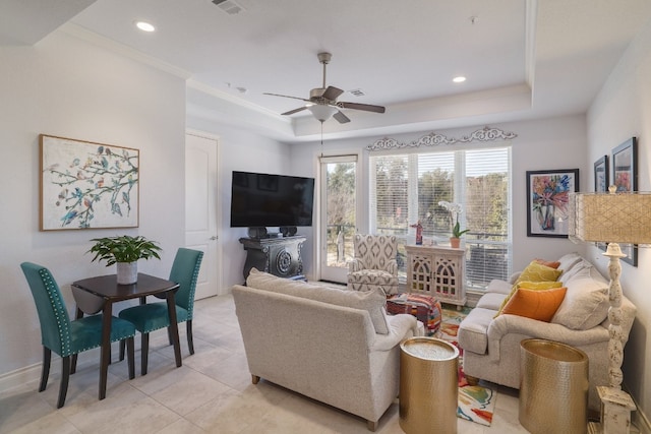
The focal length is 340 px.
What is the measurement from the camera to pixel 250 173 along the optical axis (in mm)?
5133

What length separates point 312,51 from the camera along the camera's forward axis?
10.8 feet

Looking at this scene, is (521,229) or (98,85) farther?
(521,229)

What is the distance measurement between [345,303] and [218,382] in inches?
56.6

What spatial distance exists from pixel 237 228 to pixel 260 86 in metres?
2.25

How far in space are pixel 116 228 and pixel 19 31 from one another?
167 cm

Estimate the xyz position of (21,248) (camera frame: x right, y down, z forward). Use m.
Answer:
(-2.40, 0.25, 2.67)

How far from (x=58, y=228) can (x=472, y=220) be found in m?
4.95

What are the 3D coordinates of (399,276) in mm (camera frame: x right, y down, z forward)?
(1222, 994, 5578)

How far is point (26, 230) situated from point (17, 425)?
140 cm

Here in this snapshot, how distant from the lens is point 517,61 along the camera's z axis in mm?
3486

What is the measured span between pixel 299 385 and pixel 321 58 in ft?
9.65

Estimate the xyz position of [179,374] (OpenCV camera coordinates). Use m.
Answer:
(-1.24, 1.34, 2.87)

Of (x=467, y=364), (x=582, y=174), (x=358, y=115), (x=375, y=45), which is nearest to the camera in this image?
(x=467, y=364)

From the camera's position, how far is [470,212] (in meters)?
5.02

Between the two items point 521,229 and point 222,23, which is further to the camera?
point 521,229

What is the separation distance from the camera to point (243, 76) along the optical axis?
3.96 m

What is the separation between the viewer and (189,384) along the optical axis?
2.71 m

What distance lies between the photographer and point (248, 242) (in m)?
5.30

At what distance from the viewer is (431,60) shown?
11.4 feet

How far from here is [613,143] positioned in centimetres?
291

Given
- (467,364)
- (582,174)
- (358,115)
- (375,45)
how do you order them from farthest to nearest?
(358,115), (582,174), (375,45), (467,364)

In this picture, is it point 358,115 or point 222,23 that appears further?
point 358,115
